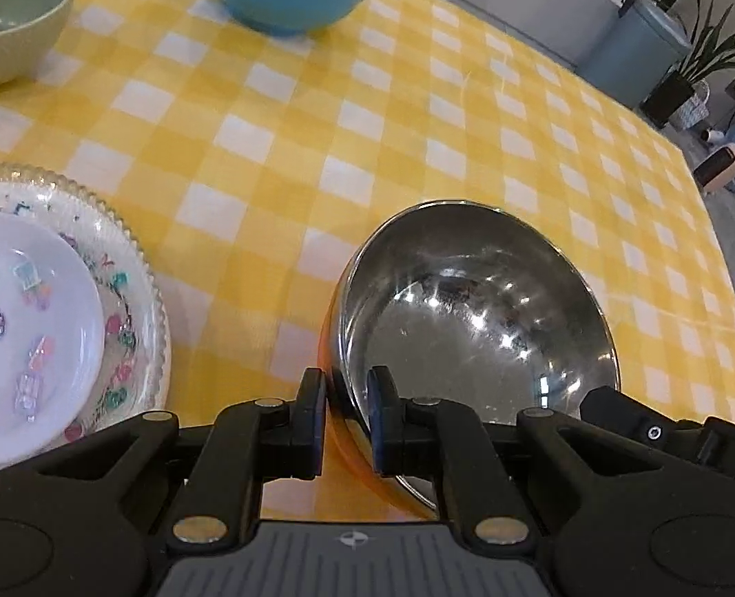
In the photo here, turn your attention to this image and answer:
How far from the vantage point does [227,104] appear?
0.268 metres

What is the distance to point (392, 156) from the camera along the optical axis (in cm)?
30.4

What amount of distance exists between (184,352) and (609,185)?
382 millimetres

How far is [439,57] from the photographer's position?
0.388 meters

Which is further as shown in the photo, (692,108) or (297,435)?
(692,108)

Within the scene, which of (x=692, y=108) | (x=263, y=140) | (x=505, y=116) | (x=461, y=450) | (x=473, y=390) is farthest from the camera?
(x=692, y=108)

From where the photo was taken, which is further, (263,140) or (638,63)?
(638,63)

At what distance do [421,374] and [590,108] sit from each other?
438mm

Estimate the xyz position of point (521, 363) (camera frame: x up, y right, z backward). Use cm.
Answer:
(-2.6, 6.1, -19.5)

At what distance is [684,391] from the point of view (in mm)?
331

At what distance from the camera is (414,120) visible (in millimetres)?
331

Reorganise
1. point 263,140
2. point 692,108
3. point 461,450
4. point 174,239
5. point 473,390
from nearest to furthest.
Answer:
point 461,450, point 473,390, point 174,239, point 263,140, point 692,108

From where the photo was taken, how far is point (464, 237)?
0.189 m

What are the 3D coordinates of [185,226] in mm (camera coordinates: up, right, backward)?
(32, -83, -224)

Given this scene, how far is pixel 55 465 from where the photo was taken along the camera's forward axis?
0.229 feet

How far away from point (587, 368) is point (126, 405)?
171 millimetres

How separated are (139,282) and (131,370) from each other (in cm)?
3.4

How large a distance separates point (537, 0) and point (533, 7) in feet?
0.102

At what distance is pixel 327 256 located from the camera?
25.1cm

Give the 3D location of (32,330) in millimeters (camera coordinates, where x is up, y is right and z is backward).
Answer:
(-14, -120, -156)

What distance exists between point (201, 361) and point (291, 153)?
5.12 inches

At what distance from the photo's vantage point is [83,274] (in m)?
0.166

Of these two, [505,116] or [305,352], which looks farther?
[505,116]
